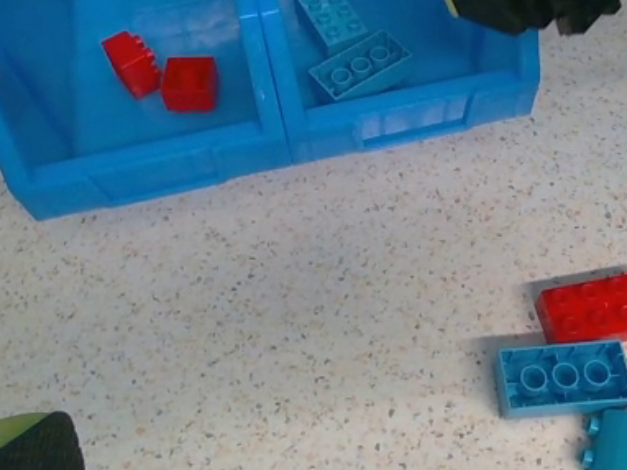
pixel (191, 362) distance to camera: 36 cm
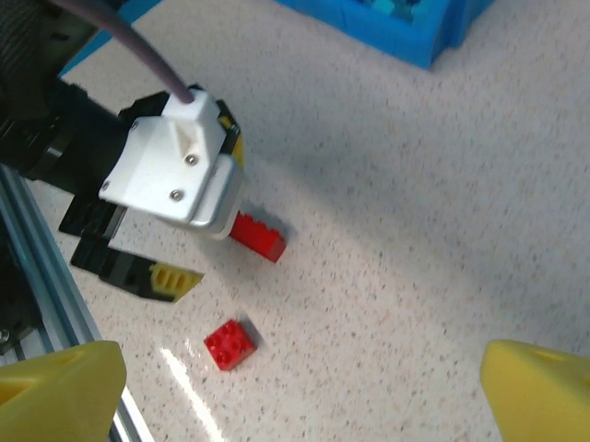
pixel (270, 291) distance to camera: 33 cm
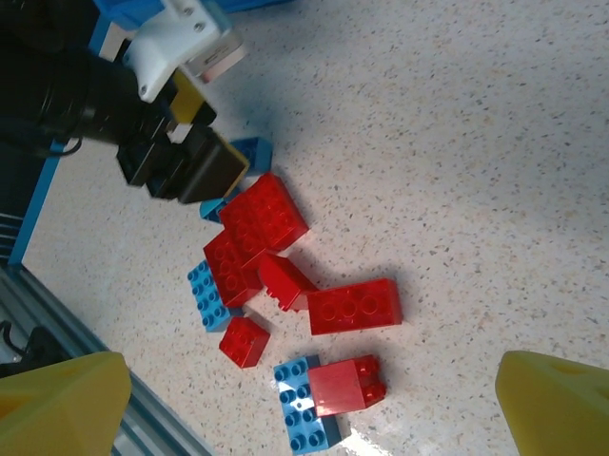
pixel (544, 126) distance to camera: 24 cm
